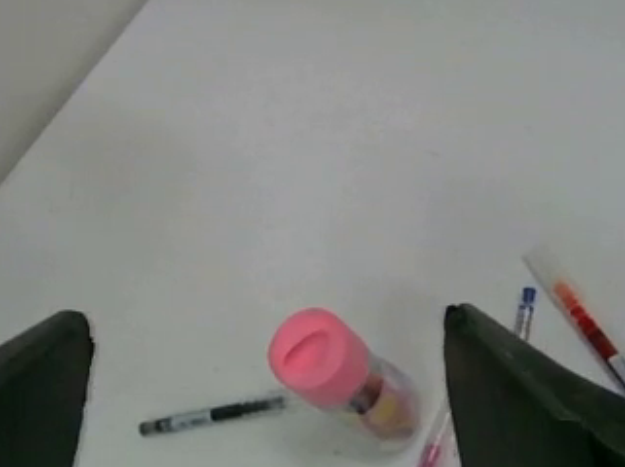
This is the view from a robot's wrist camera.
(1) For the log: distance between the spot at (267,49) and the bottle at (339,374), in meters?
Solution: 0.389 m
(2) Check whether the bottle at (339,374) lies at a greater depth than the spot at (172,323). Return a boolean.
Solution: false
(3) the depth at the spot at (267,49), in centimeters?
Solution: 67.0 cm
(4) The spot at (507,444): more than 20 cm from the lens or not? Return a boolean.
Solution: false
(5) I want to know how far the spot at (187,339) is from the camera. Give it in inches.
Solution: 21.8 in
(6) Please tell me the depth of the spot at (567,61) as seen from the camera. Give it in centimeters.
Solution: 53.4 cm
